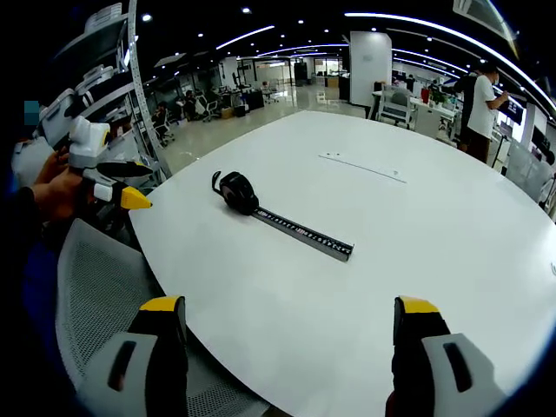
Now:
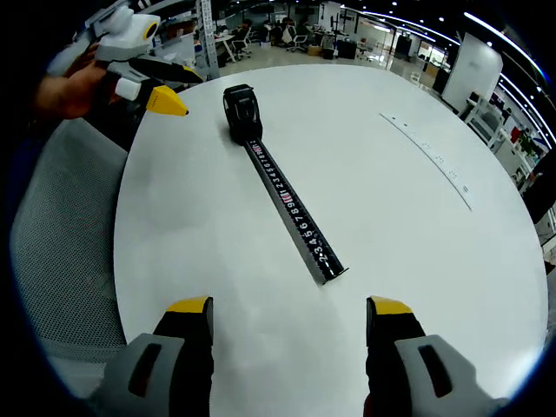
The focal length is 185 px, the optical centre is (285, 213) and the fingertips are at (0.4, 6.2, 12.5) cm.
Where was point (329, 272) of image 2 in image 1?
[346, 252]
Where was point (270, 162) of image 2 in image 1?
[277, 217]
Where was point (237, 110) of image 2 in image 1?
[241, 193]
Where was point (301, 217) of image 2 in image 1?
[315, 236]
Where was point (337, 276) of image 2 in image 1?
[351, 252]
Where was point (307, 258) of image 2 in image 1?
[330, 253]
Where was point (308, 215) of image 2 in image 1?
[319, 233]
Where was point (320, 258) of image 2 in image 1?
[337, 248]
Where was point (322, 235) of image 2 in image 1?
[332, 238]
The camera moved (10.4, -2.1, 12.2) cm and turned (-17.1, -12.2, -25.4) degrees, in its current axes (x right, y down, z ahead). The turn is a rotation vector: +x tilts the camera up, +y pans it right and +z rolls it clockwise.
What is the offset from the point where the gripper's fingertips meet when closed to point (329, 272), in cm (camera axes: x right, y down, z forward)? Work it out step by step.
Match in image 1: (346, 252)
Lens distortion: small
Corrected for the turn = (346, 252) rotated by (17.1, 12.2, 25.4) degrees = (377, 231)
Parallax in x = 377 - 329 = 48 px
Pixels from centre = 377 - 285 = 92 px
Depth = (focal length × move right - pixels from centre × move ahead) / parallax = (185 × 10.4 - 92 × 12.2) / 48 = (1924 - 1122.4) / 48 = 801.6 / 48 = 16.7 cm
Right of the camera ≈ 4.2 cm
Down from the camera ≈ 5.7 cm
Offset = (right, down, depth) - fingertips = (4.2, 5.7, 16.7) - (0.4, 6.2, 12.5) = (3.8, -0.5, 4.2) cm
Between the fingers? no
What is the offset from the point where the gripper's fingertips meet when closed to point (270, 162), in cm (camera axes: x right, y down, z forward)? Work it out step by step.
Match in image 1: (277, 217)
Lens distortion: small
Corrected for the turn = (277, 217) rotated by (17.1, 12.2, 25.4) degrees = (328, 167)
Parallax in x = 328 - 270 = 58 px
Pixels from centre = 328 - 285 = 43 px
Depth = (focal length × move right - pixels from centre × move ahead) / parallax = (185 × 10.4 - 43 × 12.2) / 58 = (1924 - 524.6) / 58 = 1399.4 / 58 = 24.1 cm
Right of the camera ≈ -2.0 cm
Down from the camera ≈ -6.8 cm
Offset = (right, down, depth) - fingertips = (-2.0, -6.8, 24.1) - (0.4, 6.2, 12.5) = (-2.4, -13.0, 11.6) cm
Between the fingers? no
